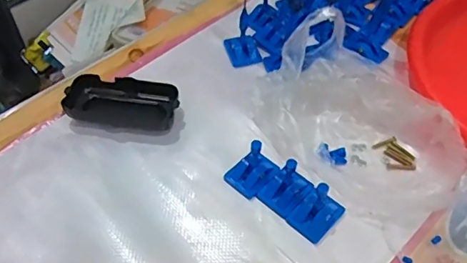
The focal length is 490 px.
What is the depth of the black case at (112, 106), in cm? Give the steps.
Edge pixels: (64, 92), (179, 103)
Real size ≈ 11.7 cm
Size in pixels = √((179 − 64)² + (103 − 92)²) = 116 px
Depth = focal length × real size / size in pixels = 490 × 11.7 / 116 = 49.4 cm
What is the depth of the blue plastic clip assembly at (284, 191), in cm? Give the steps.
Edge pixels: (243, 157), (333, 225)
Real size ≈ 9.8 cm
Size in pixels = √((333 − 243)² + (225 − 157)²) = 113 px
Depth = focal length × real size / size in pixels = 490 × 9.8 / 113 = 42.5 cm
